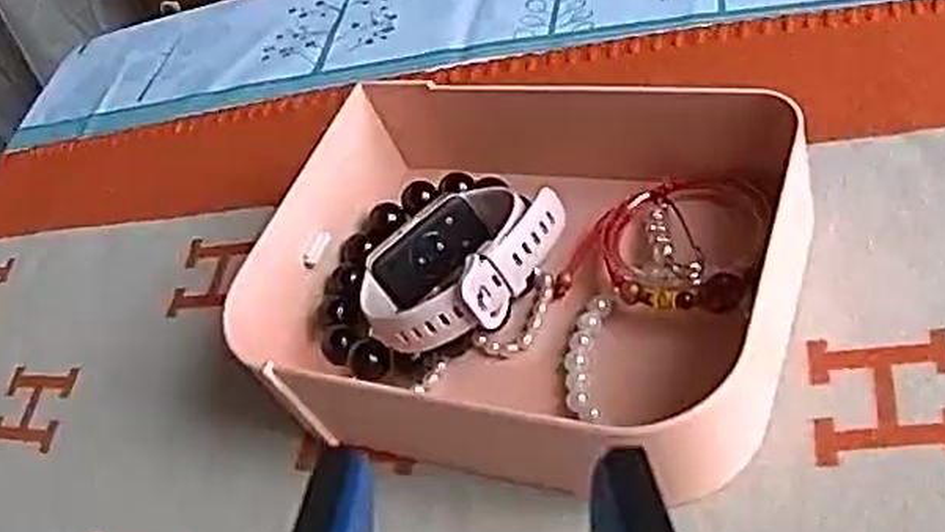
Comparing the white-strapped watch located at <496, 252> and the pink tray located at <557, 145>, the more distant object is the pink tray.
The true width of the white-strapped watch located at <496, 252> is 7.3 cm.
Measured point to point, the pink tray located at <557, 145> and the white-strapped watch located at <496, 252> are 7.2 cm apart.
